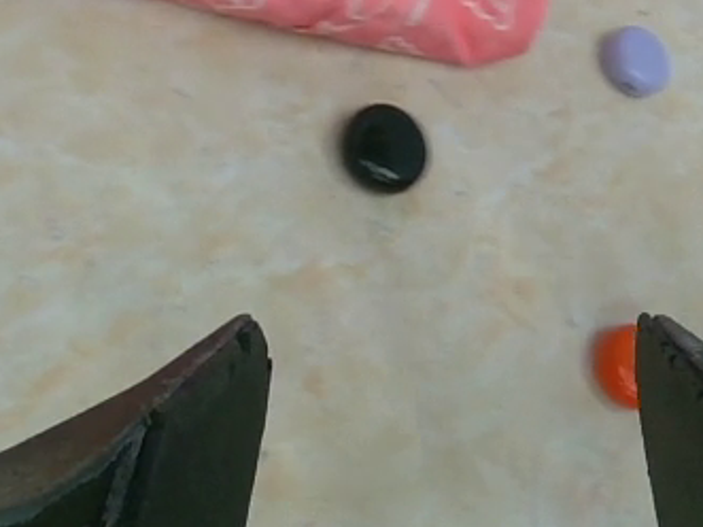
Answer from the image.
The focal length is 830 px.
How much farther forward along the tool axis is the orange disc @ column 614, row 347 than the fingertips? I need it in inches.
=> 6.8
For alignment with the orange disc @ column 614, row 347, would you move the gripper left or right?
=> right
